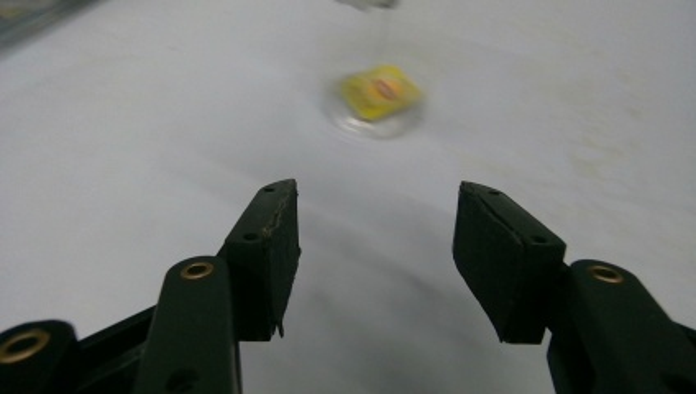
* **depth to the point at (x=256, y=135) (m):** 0.16
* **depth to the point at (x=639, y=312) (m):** 0.05
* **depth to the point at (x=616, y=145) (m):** 0.16
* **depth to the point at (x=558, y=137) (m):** 0.16
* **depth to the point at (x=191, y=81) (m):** 0.18
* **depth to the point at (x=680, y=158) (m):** 0.15
